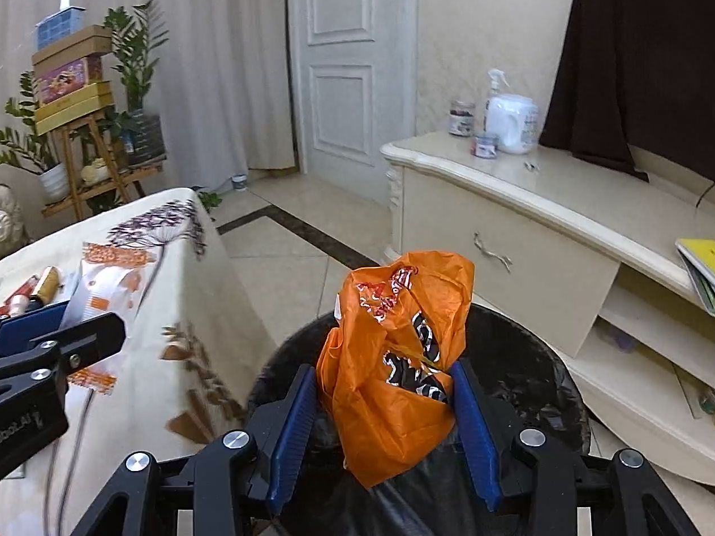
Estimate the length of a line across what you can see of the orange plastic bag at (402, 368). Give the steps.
Actual size ≈ 4.4 cm
Edges: (319, 356), (449, 376)
Size in pixels = √((449 − 319)² + (376 − 356)²) = 132 px
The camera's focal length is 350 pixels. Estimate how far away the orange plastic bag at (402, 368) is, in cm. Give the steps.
Distance = focal length × actual size / size in pixels = 350 × 4.4 / 132 = 11.7 cm
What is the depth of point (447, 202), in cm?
83.6
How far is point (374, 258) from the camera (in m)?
1.40
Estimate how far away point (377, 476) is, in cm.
10.6
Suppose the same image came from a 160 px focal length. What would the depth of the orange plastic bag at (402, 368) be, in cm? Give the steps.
Distance = focal length × actual size / size in pixels = 160 × 4.4 / 132 = 5.3 cm
